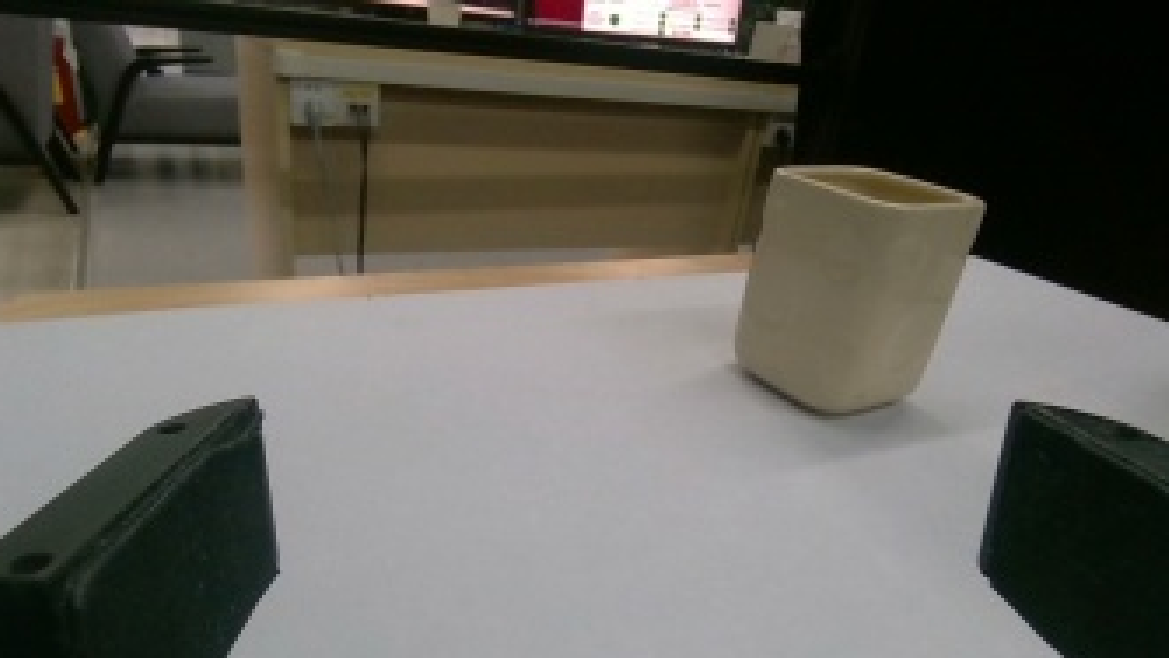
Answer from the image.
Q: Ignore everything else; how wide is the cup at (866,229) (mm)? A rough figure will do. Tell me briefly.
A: Probably around 98 mm.
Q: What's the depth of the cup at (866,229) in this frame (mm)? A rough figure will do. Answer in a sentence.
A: I'd say 336 mm.
